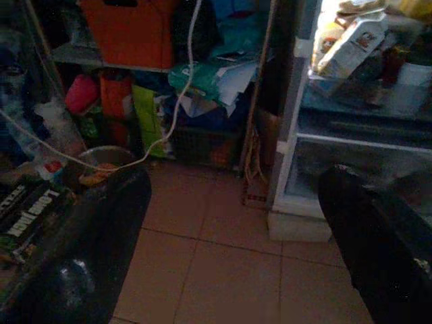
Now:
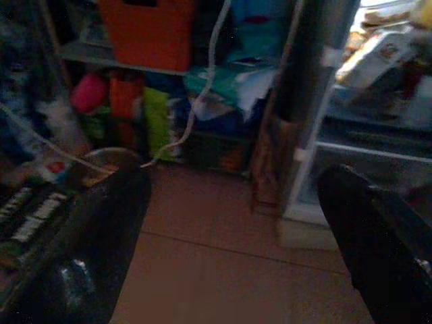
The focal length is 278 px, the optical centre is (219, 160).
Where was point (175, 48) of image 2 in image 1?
[158, 46]
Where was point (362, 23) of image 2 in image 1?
[339, 13]
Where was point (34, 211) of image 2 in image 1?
[28, 208]
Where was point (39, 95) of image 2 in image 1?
[35, 97]
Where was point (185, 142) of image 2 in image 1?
[173, 138]
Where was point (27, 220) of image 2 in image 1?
[21, 216]
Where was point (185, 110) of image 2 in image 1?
[173, 106]
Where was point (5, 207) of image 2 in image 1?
[1, 204]
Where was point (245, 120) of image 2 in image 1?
[229, 114]
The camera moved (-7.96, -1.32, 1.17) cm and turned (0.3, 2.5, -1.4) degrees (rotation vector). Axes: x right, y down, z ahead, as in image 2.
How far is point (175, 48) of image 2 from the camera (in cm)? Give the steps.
Match in image 1: (158, 46)
Lens distortion: small
Without the rotation = (158, 46) rotated by (-0.3, -2.5, 1.4) degrees = (148, 45)
Shift in x = 148 − 175 = -27 px
Pixels from centre = 148 − 219 = -71 px
Depth = (focal length × move right − pixels from centre × move ahead) ÷ shift = (278 × (-7.96) − (-71) × 1.17) ÷ (-27) = (-2212.88 − (-83.07)) ÷ (-27) = -2129.81 ÷ (-27) = 78.9 cm
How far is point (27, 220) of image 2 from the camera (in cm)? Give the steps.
Match in image 1: (21, 216)
Lens distortion: small
Without the rotation = (21, 216) rotated by (-0.3, -2.5, 1.4) degrees = (1, 214)
Shift in x = 1 − 27 = -26 px
Pixels from centre = 1 − 219 = -218 px
Depth = (focal length × move right − pixels from centre × move ahead) ÷ shift = (278 × (-7.96) − (-218) × 1.17) ÷ (-26) = (-2212.88 − (-255.06)) ÷ (-26) = -1957.82 ÷ (-26) = 75.3 cm
